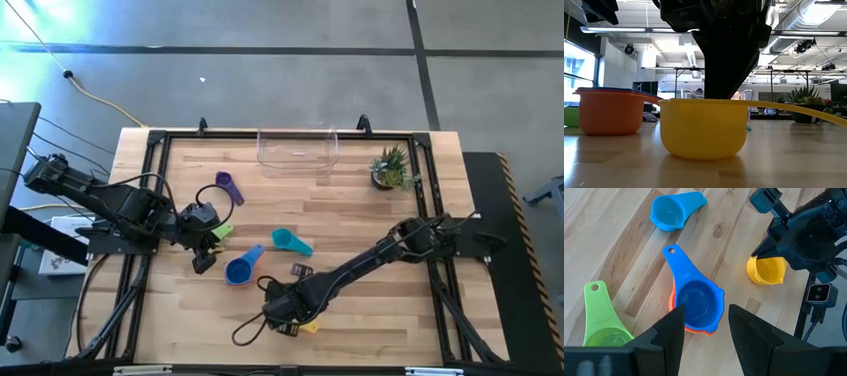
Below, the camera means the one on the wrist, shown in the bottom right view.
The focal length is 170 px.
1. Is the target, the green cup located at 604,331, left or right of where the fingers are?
left
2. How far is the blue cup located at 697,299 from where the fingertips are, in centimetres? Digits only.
17.2
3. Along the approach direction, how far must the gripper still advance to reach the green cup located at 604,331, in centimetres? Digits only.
10.2
